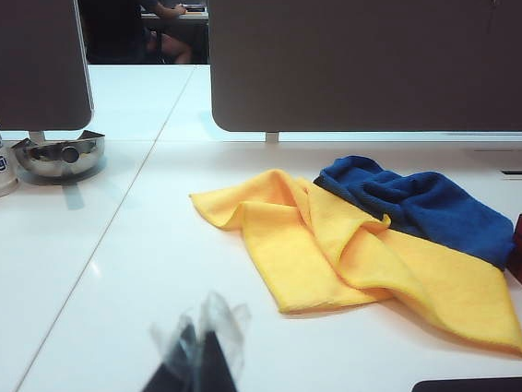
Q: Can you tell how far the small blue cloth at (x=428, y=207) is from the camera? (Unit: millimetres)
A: 457 mm.
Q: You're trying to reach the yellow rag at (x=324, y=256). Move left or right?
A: Right.
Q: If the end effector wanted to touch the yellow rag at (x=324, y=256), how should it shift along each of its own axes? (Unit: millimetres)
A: 89 mm right, 182 mm down and 248 mm forward.
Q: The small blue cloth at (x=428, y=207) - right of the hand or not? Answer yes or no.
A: Yes.
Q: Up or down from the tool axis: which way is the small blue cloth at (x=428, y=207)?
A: Down.
